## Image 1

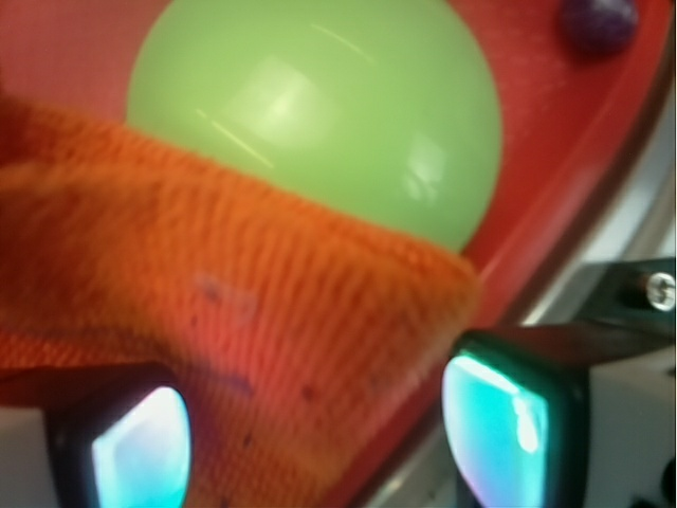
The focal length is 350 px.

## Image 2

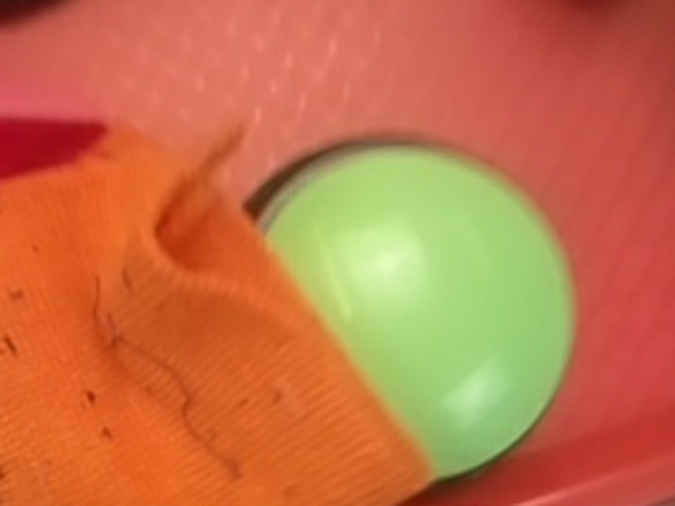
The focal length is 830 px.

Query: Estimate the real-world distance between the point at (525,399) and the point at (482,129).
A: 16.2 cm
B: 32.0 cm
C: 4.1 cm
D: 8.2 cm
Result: D
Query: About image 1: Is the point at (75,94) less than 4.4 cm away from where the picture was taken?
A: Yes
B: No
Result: B
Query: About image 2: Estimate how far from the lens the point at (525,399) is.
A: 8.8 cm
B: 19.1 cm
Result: B
